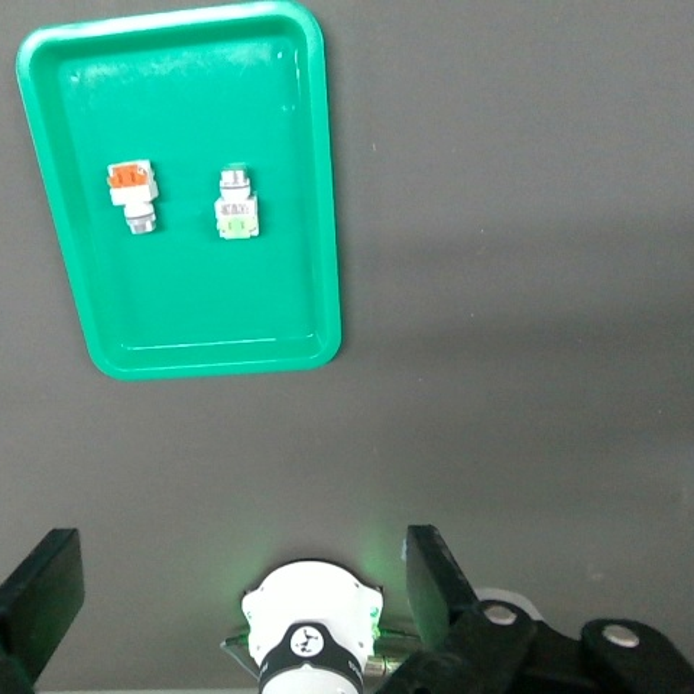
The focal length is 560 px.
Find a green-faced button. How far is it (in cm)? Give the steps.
Position in the image: (236, 210)
Endpoints: (233, 168), (238, 239)
Size in the image = √((238 - 233)² + (239 - 168)²) = 71 px
True size ≈ 6.4 cm
Depth = focal length · true size / size in the image = 560 · 6.4 / 71 = 50.5 cm
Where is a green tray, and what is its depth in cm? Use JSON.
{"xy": [193, 304], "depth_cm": 58.8}
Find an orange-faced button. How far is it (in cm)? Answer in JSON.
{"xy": [130, 193], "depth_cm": 51.6}
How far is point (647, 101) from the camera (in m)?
0.487
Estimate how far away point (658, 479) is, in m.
0.648
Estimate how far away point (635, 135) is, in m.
0.498
